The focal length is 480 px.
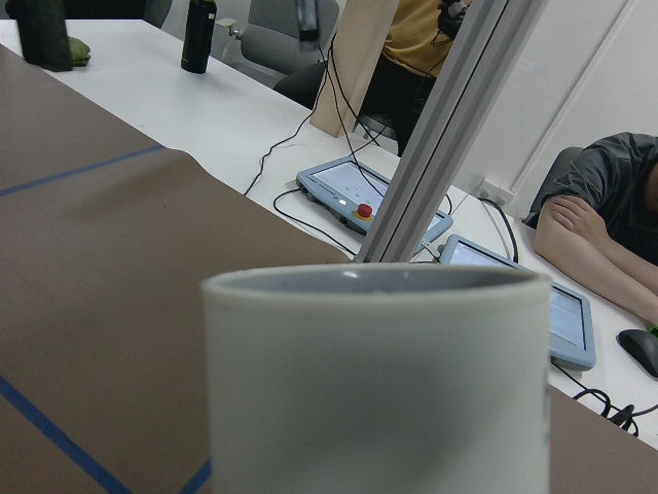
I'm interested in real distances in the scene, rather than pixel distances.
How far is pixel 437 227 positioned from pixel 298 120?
1.750 feet

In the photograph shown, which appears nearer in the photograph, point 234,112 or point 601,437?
point 601,437

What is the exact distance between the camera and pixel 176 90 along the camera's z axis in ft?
3.946

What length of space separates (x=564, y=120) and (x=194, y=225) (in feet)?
6.828

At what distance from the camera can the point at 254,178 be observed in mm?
975

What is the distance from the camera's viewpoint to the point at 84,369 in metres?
0.412

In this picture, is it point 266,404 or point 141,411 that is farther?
point 141,411

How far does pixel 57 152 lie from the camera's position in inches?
25.57

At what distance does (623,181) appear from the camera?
1143mm

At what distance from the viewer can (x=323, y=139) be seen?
1.244 m

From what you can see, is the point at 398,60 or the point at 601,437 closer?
the point at 601,437

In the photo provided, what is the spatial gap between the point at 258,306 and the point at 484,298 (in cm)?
5.0

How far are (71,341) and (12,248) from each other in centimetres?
14.2

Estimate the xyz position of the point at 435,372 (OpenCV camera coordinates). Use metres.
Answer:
(0.020, 0.025, 0.092)

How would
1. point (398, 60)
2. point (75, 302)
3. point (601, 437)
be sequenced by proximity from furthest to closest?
point (398, 60)
point (601, 437)
point (75, 302)

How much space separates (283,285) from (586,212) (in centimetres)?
107.7

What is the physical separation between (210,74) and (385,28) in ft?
1.700

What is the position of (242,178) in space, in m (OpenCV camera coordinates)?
(-0.178, -0.135, 0.961)

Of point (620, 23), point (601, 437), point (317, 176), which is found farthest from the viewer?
point (620, 23)

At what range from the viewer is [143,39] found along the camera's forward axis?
1.421 metres

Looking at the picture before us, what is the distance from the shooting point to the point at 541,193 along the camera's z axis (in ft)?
4.555

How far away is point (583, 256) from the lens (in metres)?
1.039

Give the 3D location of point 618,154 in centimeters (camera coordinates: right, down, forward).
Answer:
(70.3, -22.1, 115.7)
